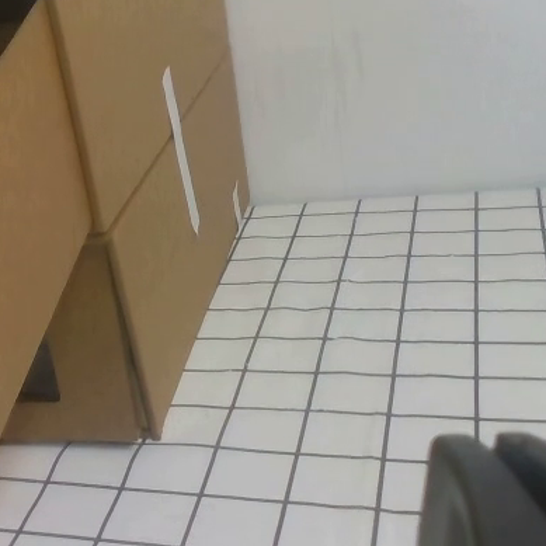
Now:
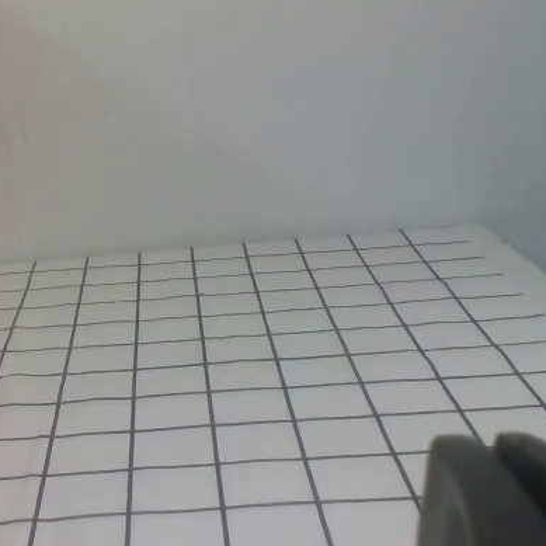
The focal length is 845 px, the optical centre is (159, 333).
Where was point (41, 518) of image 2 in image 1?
[383, 508]
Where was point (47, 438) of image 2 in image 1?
[383, 416]
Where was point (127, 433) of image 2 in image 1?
[470, 420]
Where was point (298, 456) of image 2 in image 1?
out of view
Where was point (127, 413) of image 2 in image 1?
[469, 396]
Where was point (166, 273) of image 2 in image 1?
[508, 221]
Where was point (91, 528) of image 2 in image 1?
hidden
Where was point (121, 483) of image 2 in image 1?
hidden
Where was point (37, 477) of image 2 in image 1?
[376, 460]
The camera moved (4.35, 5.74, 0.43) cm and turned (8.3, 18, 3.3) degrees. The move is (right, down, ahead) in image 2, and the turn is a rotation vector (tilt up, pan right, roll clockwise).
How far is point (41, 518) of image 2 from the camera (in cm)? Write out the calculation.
Match in image 1: (383, 508)
Lens distortion: small
Corrected for the turn = (383, 508) rotated by (-8.3, -18, -3.3) degrees = (129, 627)
Shift in y = 627 − 518 = 109 px
Pixels from centre = 627 − 333 = 294 px
Depth = (focal length × move down − pixels from centre × move ahead) / shift = (845 × 5.74 − 294 × 0.43) / 109 = (4850.3 − 126.42) / 109 = 4723.88 / 109 = 43.3 cm
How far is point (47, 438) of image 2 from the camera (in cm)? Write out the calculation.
Match in image 1: (383, 416)
Lens distortion: small
Corrected for the turn = (383, 416) rotated by (-8.3, -18, -3.3) degrees = (122, 533)
Shift in y = 533 − 438 = 95 px
Pixels from centre = 533 − 333 = 200 px
Depth = (focal length × move down − pixels from centre × move ahead) / shift = (845 × 5.74 − 200 × 0.43) / 95 = (4850.3 − 86) / 95 = 4764.3 / 95 = 50.2 cm
